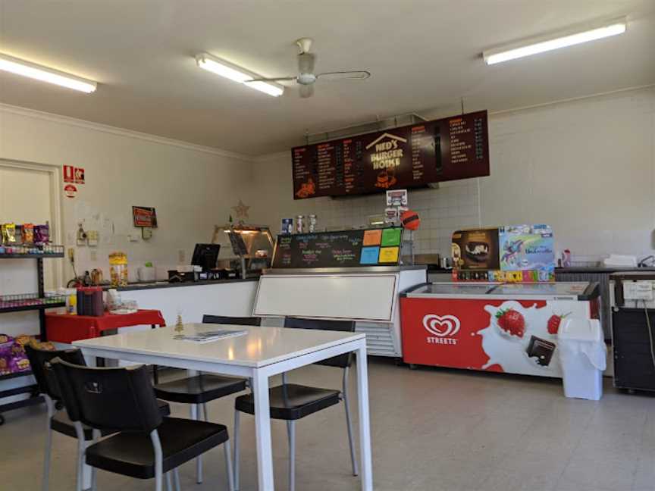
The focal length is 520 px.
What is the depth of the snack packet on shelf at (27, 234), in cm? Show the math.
Edge pixels: (27, 223), (27, 244)
Real size: about 17.0 cm
Size in pixels = 244 - 223 = 21 px
Distance = focal length * real size / size in pixels = 520 * 17.0 / 21 = 421.0 cm
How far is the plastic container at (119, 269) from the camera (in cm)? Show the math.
Edge pixels: (117, 251), (119, 286)
Real size: about 33.6 cm
Size in pixels = sqrt((119 - 117)^2 + (286 - 251)^2) = 35 px
Distance = focal length * real size / size in pixels = 520 * 33.6 / 35 = 499.2 cm
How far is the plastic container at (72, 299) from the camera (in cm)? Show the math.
Edge pixels: (71, 288), (71, 313)
Real size: about 21.0 cm
Size in pixels = 313 - 288 = 25 px
Distance = focal length * real size / size in pixels = 520 * 21.0 / 25 = 436.8 cm
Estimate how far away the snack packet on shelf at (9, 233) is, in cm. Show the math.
Edge pixels: (8, 223), (8, 244)
Real size: about 16.9 cm
Size in pixels = 244 - 223 = 21 px
Distance = focal length * real size / size in pixels = 520 * 16.9 / 21 = 418.5 cm
